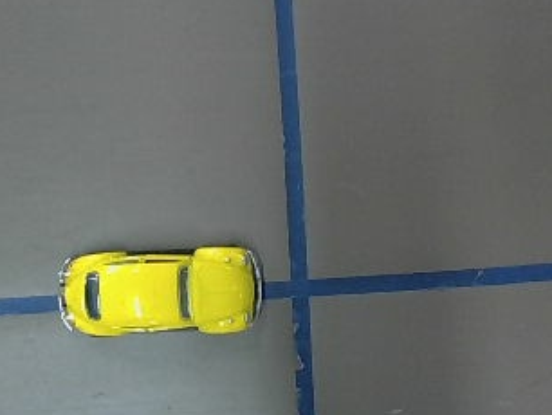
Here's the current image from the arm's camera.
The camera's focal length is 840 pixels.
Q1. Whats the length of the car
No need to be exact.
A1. 11 centimetres

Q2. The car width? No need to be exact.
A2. 4 centimetres

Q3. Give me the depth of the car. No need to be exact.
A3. 45 centimetres

